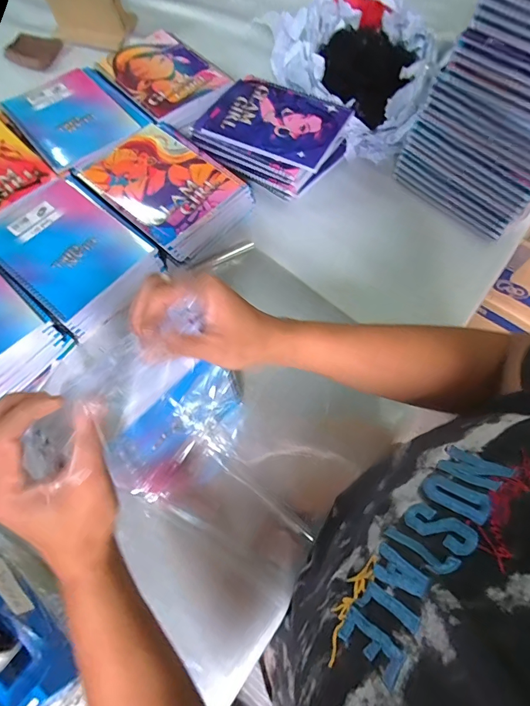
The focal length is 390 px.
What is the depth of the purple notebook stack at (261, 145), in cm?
64.6
